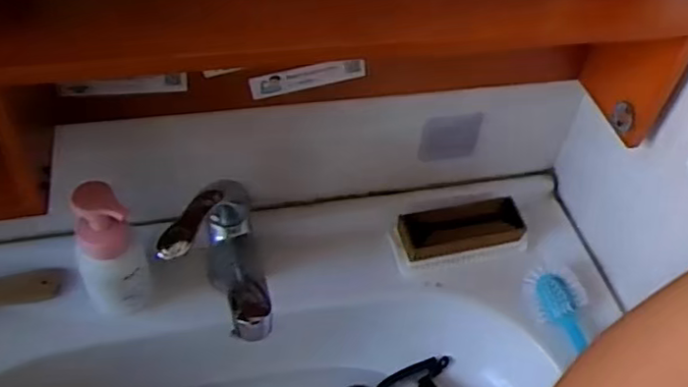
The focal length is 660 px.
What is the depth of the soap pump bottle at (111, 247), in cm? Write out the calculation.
Edge pixels: (85, 182), (129, 313)
Actual span ~ 13.8 cm
Apparent span = sqrt((129 - 85)**2 + (313 - 182)**2) = 138 px
Depth = focal length * actual span / apparent span = 660 * 13.8 / 138 = 66.0 cm
